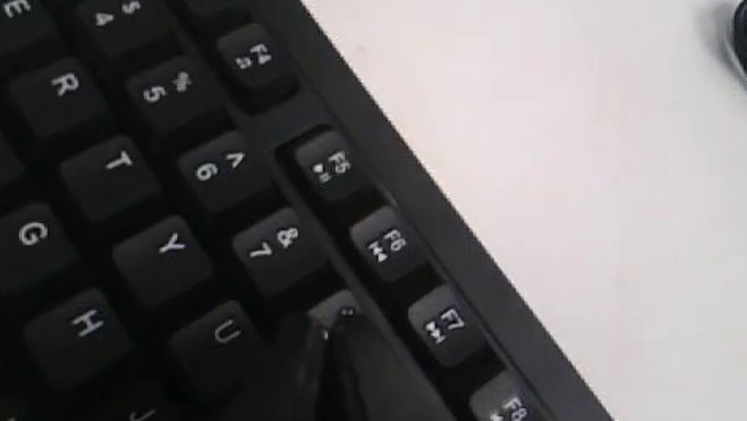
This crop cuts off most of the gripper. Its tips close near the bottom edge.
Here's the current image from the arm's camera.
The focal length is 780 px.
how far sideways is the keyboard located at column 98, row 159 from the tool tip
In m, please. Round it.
0.04 metres to the left
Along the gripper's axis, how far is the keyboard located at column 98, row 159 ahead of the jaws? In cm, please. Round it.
about 4 centimetres
